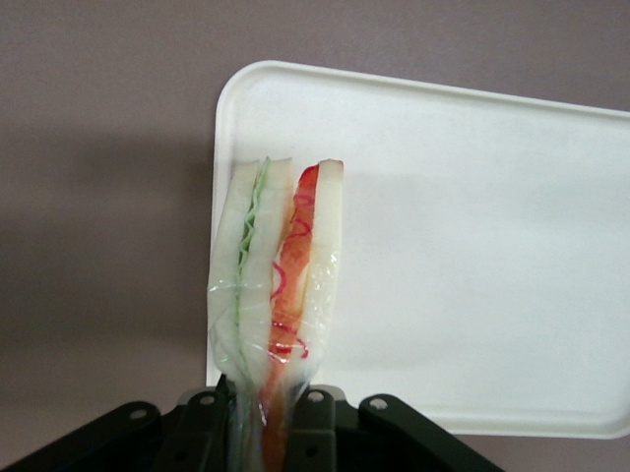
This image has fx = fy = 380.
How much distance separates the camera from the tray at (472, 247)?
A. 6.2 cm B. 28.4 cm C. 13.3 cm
B.
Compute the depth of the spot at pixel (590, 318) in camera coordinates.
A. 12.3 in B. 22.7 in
A.
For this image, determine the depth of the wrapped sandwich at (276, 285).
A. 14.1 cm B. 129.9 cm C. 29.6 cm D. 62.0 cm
A.
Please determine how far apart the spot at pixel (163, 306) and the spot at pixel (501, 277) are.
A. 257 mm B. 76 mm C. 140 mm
A.
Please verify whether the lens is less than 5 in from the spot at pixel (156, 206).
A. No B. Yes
A.
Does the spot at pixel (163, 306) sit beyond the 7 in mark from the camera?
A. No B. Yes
B.
